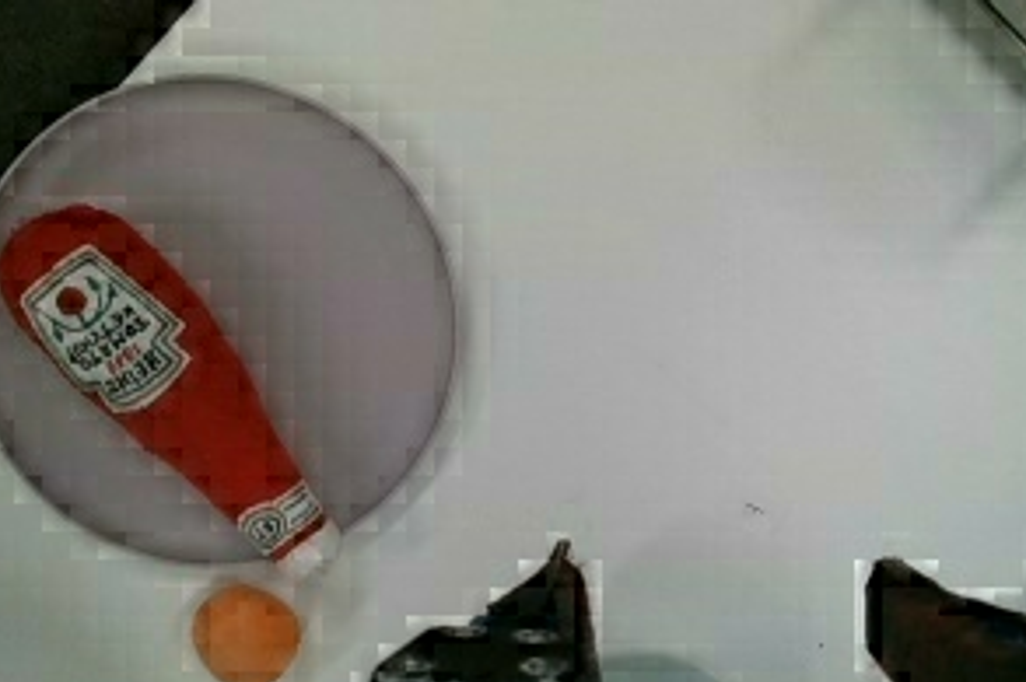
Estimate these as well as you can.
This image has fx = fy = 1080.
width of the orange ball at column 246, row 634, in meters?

0.053 m

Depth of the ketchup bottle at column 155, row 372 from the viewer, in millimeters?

503 mm

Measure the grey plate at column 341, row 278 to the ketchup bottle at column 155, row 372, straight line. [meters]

0.101 m

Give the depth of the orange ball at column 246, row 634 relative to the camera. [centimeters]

53.9 cm

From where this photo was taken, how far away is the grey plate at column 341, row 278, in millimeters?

541 mm

